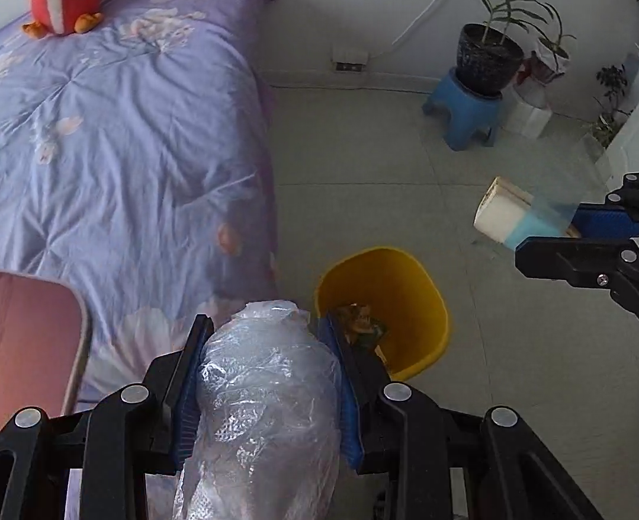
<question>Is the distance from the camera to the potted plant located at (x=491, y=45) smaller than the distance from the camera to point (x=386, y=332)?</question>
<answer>No</answer>
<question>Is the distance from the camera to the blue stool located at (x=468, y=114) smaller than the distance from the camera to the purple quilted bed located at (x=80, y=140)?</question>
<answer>No</answer>
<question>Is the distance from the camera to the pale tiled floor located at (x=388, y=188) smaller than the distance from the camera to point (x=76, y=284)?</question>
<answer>No</answer>
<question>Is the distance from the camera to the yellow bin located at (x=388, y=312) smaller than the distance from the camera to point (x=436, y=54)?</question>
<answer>Yes</answer>
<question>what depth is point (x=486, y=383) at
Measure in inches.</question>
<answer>36.1 inches</answer>
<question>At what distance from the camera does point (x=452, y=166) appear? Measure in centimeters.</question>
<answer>127.4 centimeters</answer>
